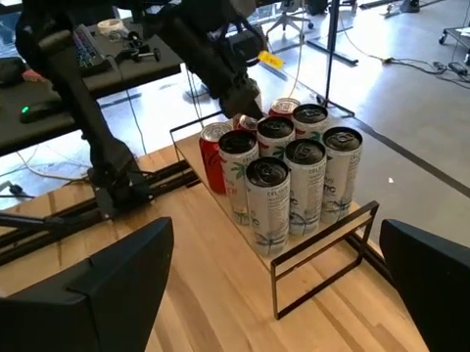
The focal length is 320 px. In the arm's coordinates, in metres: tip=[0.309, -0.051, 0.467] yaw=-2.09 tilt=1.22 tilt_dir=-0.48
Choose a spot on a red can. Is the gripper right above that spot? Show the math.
Red can: at (208, 151)
Spot straight below the gripper: below the picture
Offset right in the picture ≈ -0.112 m
Offset up in the picture ≈ 0.357 m
Picture right, in the arm's axes = (cos(yaw), sin(yaw)) = (cos(-2.09), sin(-2.09)) = (-0.496, -0.868)
Picture up, in the arm's axes = (-sin(yaw), cos(yaw)) = (0.868, -0.496)
Move = offset right × picture right + offset up × picture up = -0.112 × (-0.496, -0.868) + 0.357 × (0.868, -0.496) = (0.365, -0.080) m
New position = tip + move = (0.309, -0.051) + (0.365, -0.080) = (0.674, -0.131) m
Length of the move = √(0.365² + (-0.080)²) = 0.374 m
Lined up (within 0.02 m)? 0.374 ≥ 0.02, so no
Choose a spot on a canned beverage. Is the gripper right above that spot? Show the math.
Canned beverage: at (305, 160)
Spot straight below the gripper: below the picture
Offset right in the picture ≈ 0.038 m
Offset up in the picture ≈ 0.254 m
Picture right, in the arm's axes = (cos(yaw), sin(yaw)) = (cos(-2.09), sin(-2.09)) = (-0.496, -0.868)
Picture up, in the arm's axes = (-sin(yaw), cos(yaw)) = (0.868, -0.496)
Move = offset right × picture right + offset up × picture up = 0.038 × (-0.496, -0.868) + 0.254 × (0.868, -0.496) = (0.202, -0.159) m
New position = tip + move = (0.309, -0.051) + (0.202, -0.159) = (0.511, -0.210) m
Length of the move = √(0.202² + (-0.159)²) = 0.257 m
Lined up (within 0.02 m)? 0.257 ≥ 0.02, so no
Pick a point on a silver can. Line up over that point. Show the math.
Silver can: at (275, 127)
Spot straight below the gripper: below the picture
Offset right in the picture ≈ 0.002 m
Offset up in the picture ≈ 0.333 m
Picture right, in the arm's axes = (cos(yaw), sin(yaw)) = (cos(-2.09), sin(-2.09)) = (-0.496, -0.868)
Picture up, in the arm's axes = (-sin(yaw), cos(yaw)) = (0.868, -0.496)
Move = offset right × picture right + offset up × picture up = 0.002 × (-0.496, -0.868) + 0.333 × (0.868, -0.496) = (0.288, -0.167) m
New position = tip + move = (0.309, -0.051) + (0.288, -0.167) = (0.597, -0.218) m
Length of the move = √(0.288² + (-0.167)²) = 0.333 m
Lined up before the move (within 0.02 m)? 0.333 ≥ 0.02, so no
